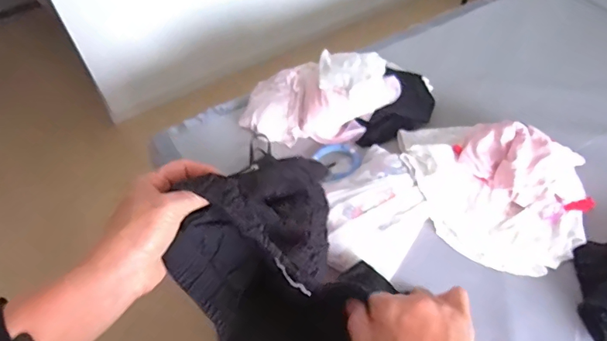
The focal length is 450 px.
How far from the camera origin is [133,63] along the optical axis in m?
2.352

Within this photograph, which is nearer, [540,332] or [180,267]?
[180,267]

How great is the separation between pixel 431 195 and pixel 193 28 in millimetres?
1700

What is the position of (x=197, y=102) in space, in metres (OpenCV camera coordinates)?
(-0.580, -0.369, 2.477)

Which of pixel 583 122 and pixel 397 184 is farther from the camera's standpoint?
pixel 583 122

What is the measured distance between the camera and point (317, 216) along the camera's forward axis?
1.792 feet

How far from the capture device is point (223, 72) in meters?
2.400

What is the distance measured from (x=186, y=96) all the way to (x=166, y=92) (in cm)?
10.8

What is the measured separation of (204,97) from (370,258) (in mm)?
1727

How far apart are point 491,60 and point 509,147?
61.5 cm

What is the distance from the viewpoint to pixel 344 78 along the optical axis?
1198 mm

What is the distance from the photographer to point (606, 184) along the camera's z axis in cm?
116.2

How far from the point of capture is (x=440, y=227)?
3.488 ft

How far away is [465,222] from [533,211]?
154 mm

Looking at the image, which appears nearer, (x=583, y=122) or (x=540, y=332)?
(x=540, y=332)

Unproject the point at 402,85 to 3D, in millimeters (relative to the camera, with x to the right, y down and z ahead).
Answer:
(274, -235, 1261)

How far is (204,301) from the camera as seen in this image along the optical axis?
388mm

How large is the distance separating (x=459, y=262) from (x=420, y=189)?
0.618 feet

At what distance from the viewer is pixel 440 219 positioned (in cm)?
106.9

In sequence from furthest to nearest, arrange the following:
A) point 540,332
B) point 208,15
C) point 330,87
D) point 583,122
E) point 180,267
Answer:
point 208,15 > point 583,122 > point 330,87 > point 540,332 > point 180,267

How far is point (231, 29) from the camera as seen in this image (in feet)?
7.757

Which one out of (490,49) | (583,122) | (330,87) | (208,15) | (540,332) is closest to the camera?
(540,332)

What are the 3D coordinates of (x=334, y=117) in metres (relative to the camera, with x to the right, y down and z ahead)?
(0.083, -0.145, 1.239)
